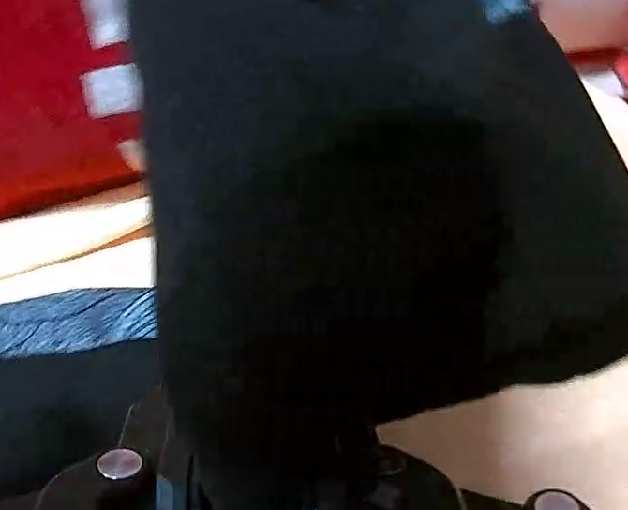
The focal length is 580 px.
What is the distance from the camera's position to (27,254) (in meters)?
0.332

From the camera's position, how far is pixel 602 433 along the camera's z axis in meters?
0.231

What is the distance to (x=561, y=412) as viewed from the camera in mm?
239

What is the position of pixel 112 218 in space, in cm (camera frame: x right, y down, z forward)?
(-12.0, -2.1, 33.1)

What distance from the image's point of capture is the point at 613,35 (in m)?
0.296

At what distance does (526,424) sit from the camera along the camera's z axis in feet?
0.779

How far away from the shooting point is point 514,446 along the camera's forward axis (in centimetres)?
23.1

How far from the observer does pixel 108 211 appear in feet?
1.094

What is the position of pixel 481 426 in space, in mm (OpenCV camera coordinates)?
(73, 74, 236)

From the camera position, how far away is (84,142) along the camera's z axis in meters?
0.293

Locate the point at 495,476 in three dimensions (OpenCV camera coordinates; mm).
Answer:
(78, 94, 223)

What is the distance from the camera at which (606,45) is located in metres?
0.302
